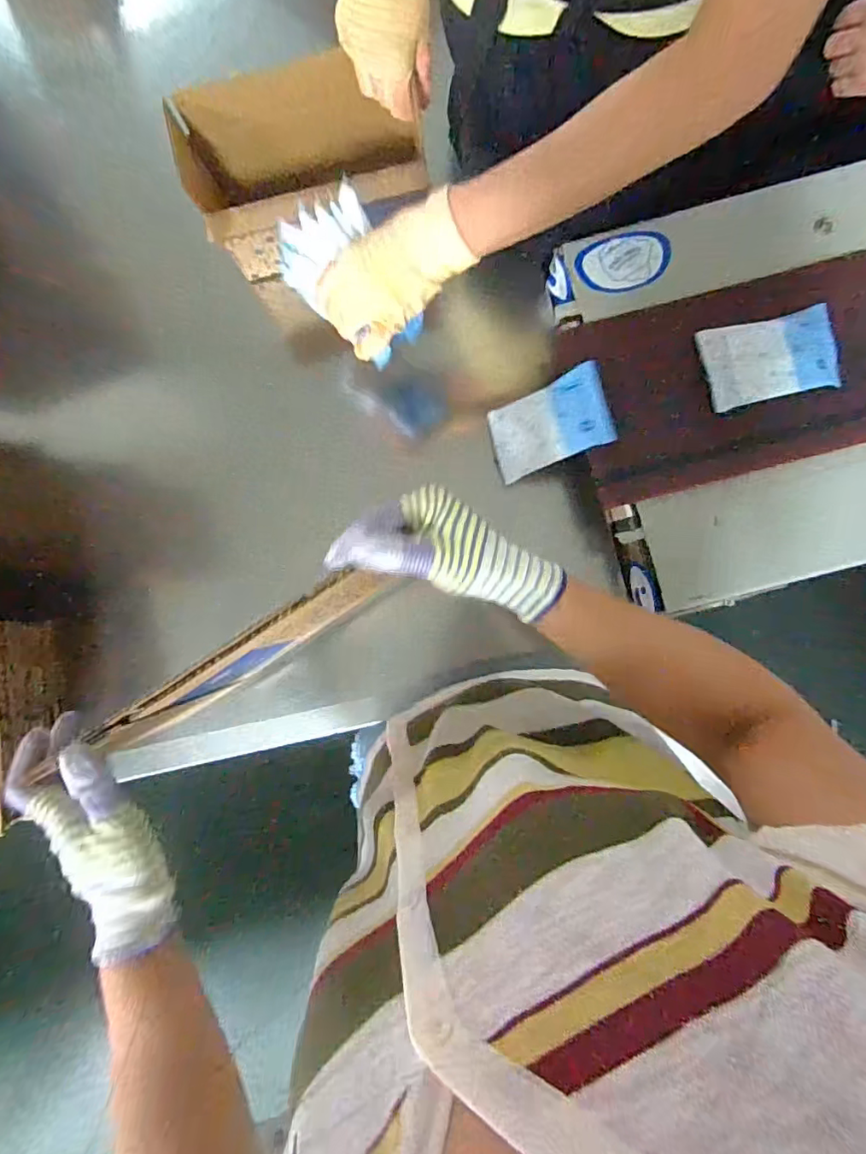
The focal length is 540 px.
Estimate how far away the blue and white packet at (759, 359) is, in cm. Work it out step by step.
Edge pixels: (704, 374), (837, 344)
Actual span ≈ 14.1 cm
Span in pixels = √((837 - 704)² + (374 - 344)²) = 136 px
Depth = focal length × actual span / span in pixels = 540 × 14.1 / 136 = 56.0 cm
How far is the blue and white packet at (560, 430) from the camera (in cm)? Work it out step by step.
Edge pixels: (493, 448), (606, 401)
Actual span ≈ 13.6 cm
Span in pixels = √((606 - 493)² + (448 - 401)²) = 122 px
Depth = focal length × actual span / span in pixels = 540 × 13.6 / 122 = 60.2 cm
